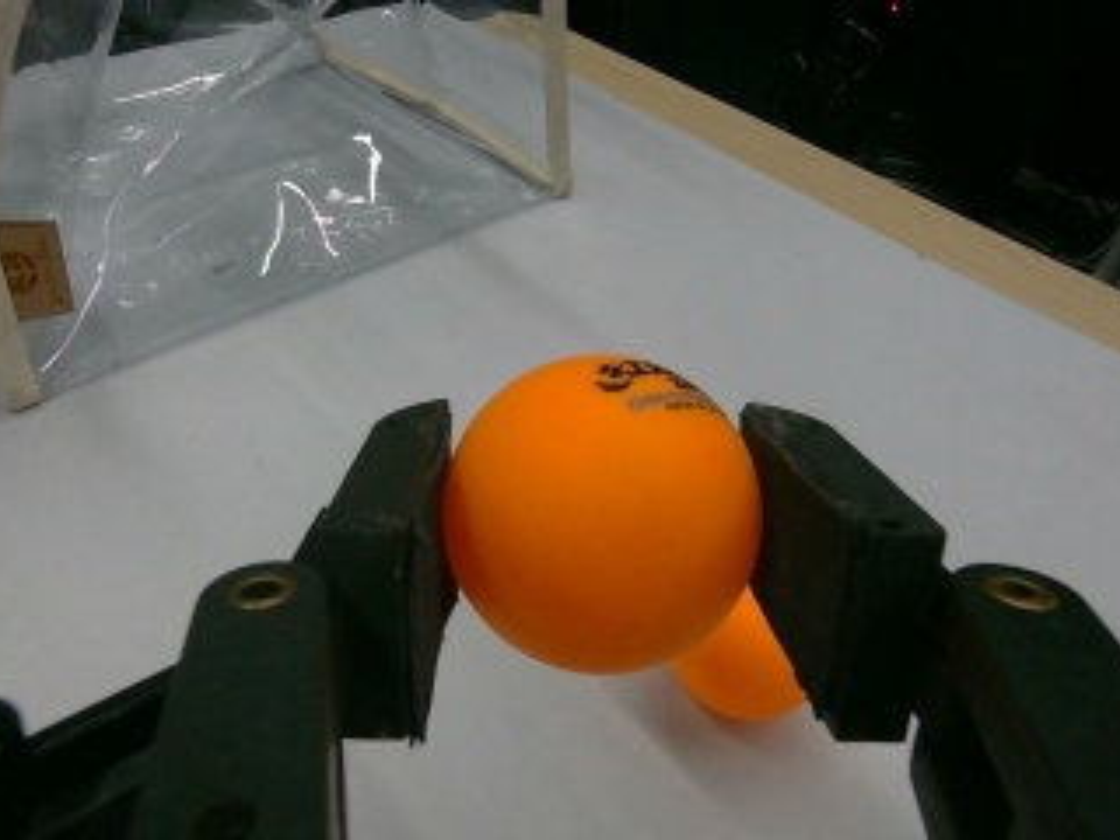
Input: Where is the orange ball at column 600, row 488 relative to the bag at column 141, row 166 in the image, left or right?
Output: right
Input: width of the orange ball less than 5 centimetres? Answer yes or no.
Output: yes
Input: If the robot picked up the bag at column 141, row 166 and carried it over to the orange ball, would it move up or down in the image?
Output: down
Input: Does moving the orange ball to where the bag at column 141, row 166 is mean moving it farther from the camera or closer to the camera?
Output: farther
